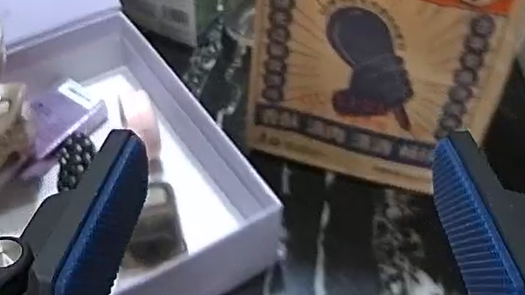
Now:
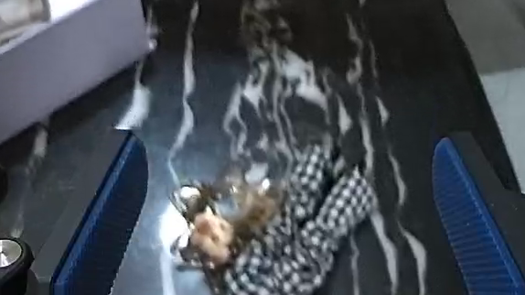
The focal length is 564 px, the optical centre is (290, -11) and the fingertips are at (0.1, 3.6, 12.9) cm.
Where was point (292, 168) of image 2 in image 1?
out of view
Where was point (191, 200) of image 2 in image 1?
out of view
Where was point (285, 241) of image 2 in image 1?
out of view
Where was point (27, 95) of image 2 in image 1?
out of view
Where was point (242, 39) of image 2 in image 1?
[374, 253]
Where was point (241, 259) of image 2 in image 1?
out of view
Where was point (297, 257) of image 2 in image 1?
out of view
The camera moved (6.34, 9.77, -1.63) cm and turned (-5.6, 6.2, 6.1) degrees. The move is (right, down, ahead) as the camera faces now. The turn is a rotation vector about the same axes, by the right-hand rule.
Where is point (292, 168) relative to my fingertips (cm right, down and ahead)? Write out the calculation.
Same point in image 1: out of view, so can't triangulate
Depth ≈ 28.9 cm
Right of the camera ≈ 0.1 cm
Down from the camera ≈ 9.4 cm
From the fingertips = (right, down, depth) - fingertips = (0.1, 9.4, 28.9) - (0.1, 3.6, 12.9) = (0.0, 5.8, 16.0) cm
Would the fingertips close on that exact spot? no
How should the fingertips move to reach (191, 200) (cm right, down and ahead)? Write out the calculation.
Same point in image 1: out of view, so can't triangulate
Depth ≈ 24.1 cm
Right of the camera ≈ -4.5 cm
Down from the camera ≈ 9.5 cm
From the fingertips = (right, down, depth) - fingertips = (-4.5, 9.5, 24.1) - (0.1, 3.6, 12.9) = (-4.6, 5.9, 11.2) cm
Would the fingertips close on that exact spot? no
